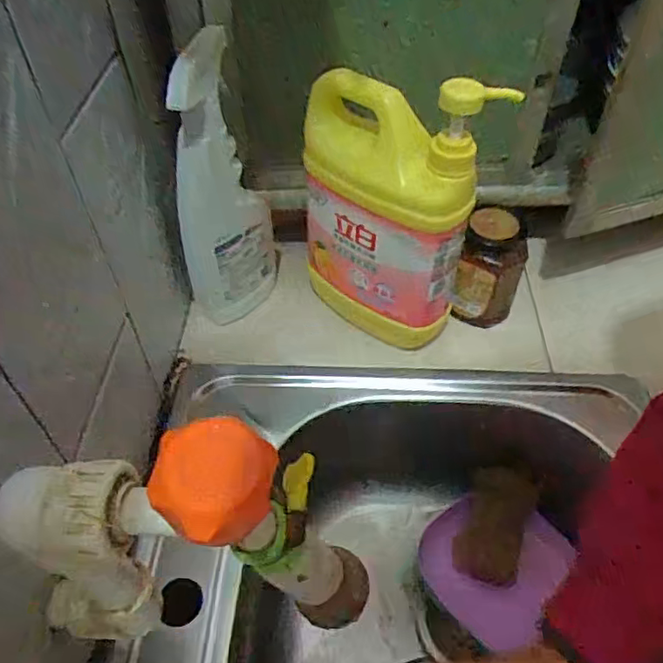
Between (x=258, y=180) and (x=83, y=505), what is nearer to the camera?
(x=83, y=505)

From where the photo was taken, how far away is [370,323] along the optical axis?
554 mm

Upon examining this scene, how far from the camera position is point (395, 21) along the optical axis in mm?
519

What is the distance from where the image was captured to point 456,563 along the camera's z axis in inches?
22.17

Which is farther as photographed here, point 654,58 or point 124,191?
point 124,191

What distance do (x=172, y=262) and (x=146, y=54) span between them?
168mm

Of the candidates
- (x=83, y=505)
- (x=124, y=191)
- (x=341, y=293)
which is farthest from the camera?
(x=341, y=293)

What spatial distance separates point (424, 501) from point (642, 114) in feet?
1.27

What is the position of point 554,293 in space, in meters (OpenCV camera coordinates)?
(0.228, -0.039, 0.613)

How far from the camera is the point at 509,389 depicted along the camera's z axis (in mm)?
529

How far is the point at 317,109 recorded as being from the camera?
0.47 metres

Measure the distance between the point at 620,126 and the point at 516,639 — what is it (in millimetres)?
437

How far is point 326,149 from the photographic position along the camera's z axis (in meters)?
0.47

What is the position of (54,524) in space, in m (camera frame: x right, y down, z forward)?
(-0.105, 0.073, 0.228)

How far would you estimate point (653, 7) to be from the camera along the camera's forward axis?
14.88 inches

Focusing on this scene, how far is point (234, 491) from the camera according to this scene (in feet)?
0.65

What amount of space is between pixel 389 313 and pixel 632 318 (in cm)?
26.2

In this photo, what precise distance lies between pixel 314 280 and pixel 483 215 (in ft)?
0.57

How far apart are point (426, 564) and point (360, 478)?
0.331 ft

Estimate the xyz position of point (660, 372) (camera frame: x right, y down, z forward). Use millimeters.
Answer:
(331, 41, 601)

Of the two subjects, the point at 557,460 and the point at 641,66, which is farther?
the point at 557,460

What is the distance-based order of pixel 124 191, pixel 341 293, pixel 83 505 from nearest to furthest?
pixel 83 505, pixel 124 191, pixel 341 293

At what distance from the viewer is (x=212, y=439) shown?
0.682 feet
